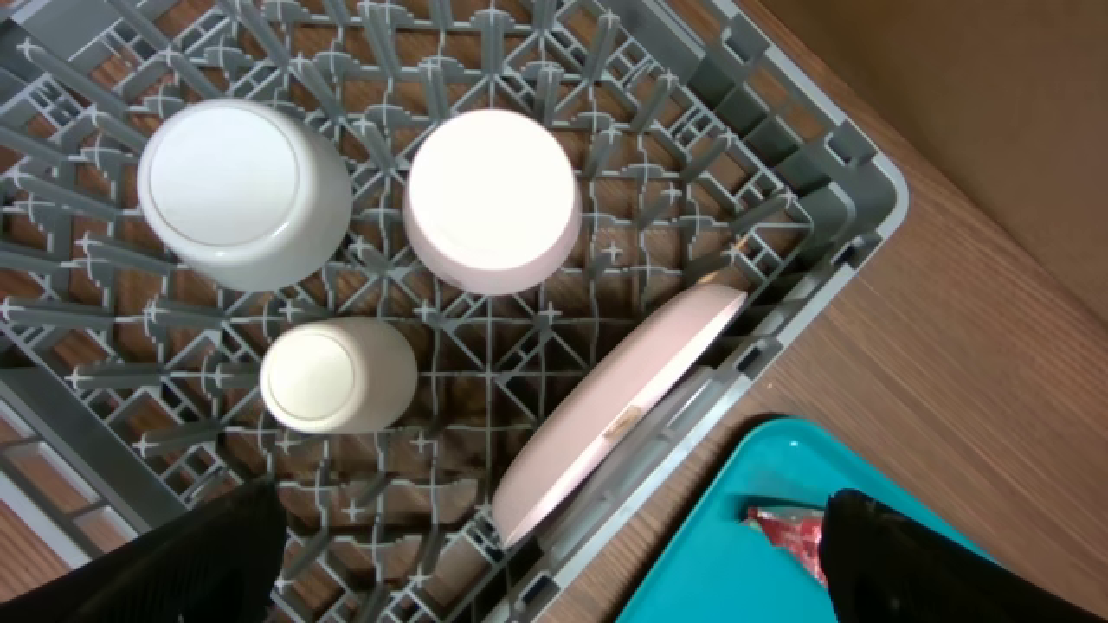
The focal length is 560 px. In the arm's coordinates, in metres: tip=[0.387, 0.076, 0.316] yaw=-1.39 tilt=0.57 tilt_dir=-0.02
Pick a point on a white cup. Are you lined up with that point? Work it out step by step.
White cup: pixel (244, 179)
Where the gripper would land: (497, 402)
Error right in the image ≈ -0.147 m
Error up in the image ≈ 0.129 m
Image right, in the arm's axes = (cos(yaw), sin(yaw)) = (cos(-1.39), sin(-1.39)) = (0.180, -0.984)
Image up, in the arm's axes = (-sin(yaw), cos(yaw)) = (0.984, 0.180)
Move = error right × image right + error up × image up = -0.147 × (0.180, -0.984) + 0.129 × (0.984, 0.180) = (0.100, 0.168) m
New position = tip + move = (0.387, 0.076) + (0.100, 0.168) = (0.487, 0.244) m
Length of the move = √(0.100² + 0.168²) = 0.196 m
Lined up (within 0.02 m)? 0.196 ≥ 0.02, so no
